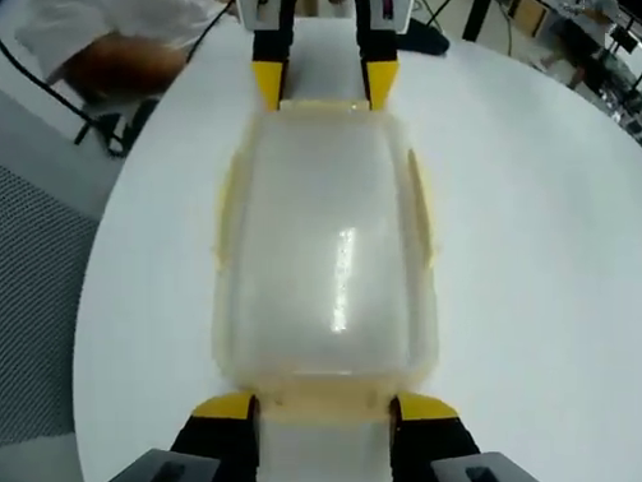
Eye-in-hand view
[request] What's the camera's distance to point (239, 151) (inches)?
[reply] Close to 6.7 inches.
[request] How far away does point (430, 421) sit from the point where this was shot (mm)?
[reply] The camera is 71 millimeters from point (430, 421).
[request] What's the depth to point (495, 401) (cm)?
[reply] 10.9 centimeters from the camera.
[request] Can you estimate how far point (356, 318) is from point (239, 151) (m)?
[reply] Roughly 0.130 meters.
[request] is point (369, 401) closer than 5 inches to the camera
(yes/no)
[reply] Yes
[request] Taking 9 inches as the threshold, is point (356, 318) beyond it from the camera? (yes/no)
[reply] No
